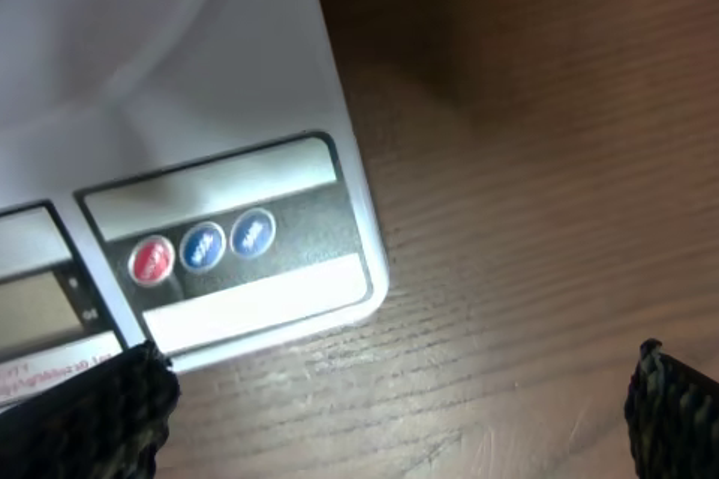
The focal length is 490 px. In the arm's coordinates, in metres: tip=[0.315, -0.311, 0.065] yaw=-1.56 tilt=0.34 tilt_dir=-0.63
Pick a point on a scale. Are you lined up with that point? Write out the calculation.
Scale: pixel (147, 208)
Where the gripper would land: (365, 286)
Gap right in the image ≈ -0.058 m
Gap up in the image ≈ 0.027 m
Image right, in the arm's axes = (cos(yaw), sin(yaw)) = (cos(-1.56), sin(-1.56)) = (0.011, -1.000)
Image up, in the arm's axes = (-sin(yaw), cos(yaw)) = (1.000, 0.011)
Move = gap right · image right + gap up · image up = -0.058 · (0.011, -1.000) + 0.027 · (1.000, 0.011) = (0.026, 0.058) m
Target = tip + move = (0.315, -0.311) + (0.026, 0.058) = (0.341, -0.253) m
Distance to move = √(0.026² + 0.058²) = 0.064 m
Lined up (within 0.02 m)? 0.064 ≥ 0.02, so no
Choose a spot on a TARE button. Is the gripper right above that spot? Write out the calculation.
TARE button: pixel (202, 241)
Where the gripper would land: (365, 286)
Gap right in the image ≈ -0.045 m
Gap up in the image ≈ 0.016 m
Image right, in the arm's axes = (cos(yaw), sin(yaw)) = (cos(-1.56), sin(-1.56)) = (0.011, -1.000)
Image up, in the arm's axes = (-sin(yaw), cos(yaw)) = (1.000, 0.011)
Move = gap right · image right + gap up · image up = -0.045 · (0.011, -1.000) + 0.016 · (1.000, 0.011) = (0.016, 0.045) m
Target = tip + move = (0.315, -0.311) + (0.016, 0.045) = (0.331, -0.266) m
Distance to move = √(0.016² + 0.045²) = 0.048 m
Lined up (within 0.02 m)? 0.048 ≥ 0.02, so no
